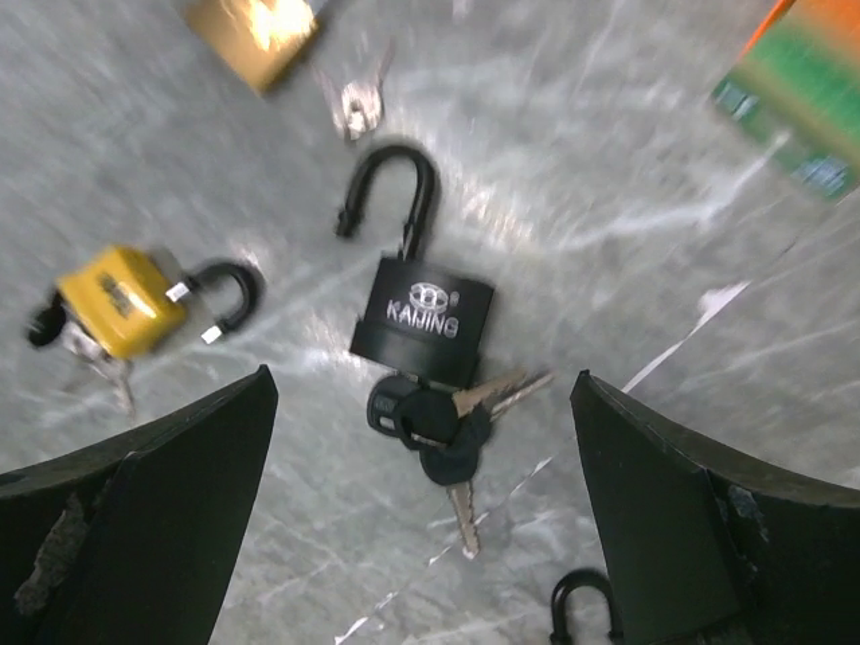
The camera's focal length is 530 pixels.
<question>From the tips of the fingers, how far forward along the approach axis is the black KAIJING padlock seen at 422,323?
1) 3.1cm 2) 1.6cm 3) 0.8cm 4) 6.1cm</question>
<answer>4) 6.1cm</answer>
